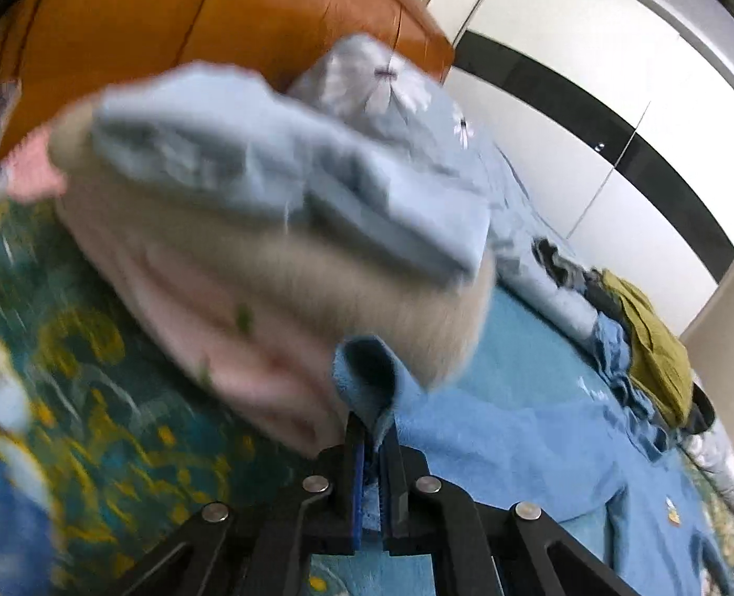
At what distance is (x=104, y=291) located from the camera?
15.6 centimetres

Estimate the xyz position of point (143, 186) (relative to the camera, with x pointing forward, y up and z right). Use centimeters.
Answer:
(11.2, 5.2, -9.7)

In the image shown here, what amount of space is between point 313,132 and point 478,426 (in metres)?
0.214

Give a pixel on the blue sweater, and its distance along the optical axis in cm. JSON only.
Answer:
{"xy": [545, 454], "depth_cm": 22.0}

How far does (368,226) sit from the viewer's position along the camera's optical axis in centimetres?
11.3

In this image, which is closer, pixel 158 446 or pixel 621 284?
pixel 158 446

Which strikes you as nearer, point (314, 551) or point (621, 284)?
point (314, 551)

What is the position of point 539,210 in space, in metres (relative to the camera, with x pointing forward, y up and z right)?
(1.497, 0.487, 0.907)

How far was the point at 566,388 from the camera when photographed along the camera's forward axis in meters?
0.329

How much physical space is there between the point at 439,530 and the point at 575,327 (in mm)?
489

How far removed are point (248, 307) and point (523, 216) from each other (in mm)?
1128

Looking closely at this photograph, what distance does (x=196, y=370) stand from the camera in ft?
0.422

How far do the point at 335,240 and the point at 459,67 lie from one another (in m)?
1.884

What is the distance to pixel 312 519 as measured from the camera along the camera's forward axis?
6.1cm

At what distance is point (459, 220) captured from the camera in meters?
0.123

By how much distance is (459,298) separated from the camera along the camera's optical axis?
121 millimetres

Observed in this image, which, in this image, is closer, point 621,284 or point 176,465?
point 176,465

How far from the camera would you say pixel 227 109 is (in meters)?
0.112
